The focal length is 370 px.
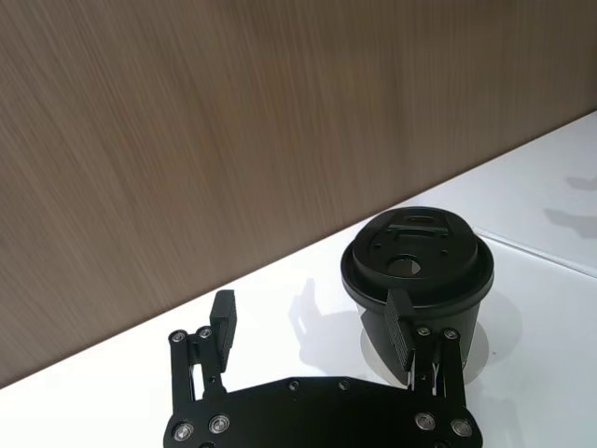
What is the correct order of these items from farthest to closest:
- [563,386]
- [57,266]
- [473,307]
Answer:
[57,266] → [563,386] → [473,307]

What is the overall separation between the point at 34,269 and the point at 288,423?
1.003ft

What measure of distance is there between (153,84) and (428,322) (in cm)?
27.5

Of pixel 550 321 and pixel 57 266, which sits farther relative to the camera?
pixel 57 266

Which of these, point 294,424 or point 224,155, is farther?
point 224,155

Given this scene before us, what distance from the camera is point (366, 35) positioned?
370 millimetres

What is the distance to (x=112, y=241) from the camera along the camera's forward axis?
0.334 metres

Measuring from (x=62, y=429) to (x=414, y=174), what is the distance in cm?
44.8

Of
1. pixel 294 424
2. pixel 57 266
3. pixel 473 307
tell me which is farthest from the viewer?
pixel 57 266

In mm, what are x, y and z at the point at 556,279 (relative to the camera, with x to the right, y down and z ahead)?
(222, 46, 311)

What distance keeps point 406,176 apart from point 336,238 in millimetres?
127

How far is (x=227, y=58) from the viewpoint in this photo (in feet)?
1.050

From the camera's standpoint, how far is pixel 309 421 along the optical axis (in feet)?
0.350

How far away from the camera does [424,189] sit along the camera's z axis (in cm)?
49.6

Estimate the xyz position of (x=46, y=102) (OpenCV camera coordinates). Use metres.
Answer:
(-0.189, -0.093, 0.273)

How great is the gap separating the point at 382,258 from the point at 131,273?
256mm

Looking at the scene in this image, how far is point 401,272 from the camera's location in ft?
0.652

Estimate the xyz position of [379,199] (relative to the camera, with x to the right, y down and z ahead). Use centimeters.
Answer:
(10.3, -3.3, 46.4)

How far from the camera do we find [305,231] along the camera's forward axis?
430 mm

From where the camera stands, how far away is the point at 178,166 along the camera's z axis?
0.336 metres

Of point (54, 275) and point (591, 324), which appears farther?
point (54, 275)

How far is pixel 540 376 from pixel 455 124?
0.333 metres

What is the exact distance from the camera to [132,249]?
346 millimetres
